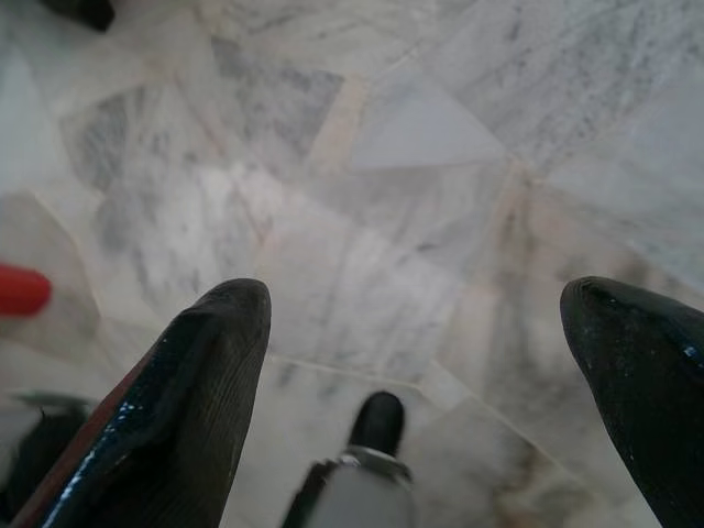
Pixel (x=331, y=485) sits 10.7 inches from the camera.
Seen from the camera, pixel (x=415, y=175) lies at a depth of 29.2 inches.
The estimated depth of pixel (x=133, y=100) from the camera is 33.9 inches.
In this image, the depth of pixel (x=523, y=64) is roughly 29.7 inches.
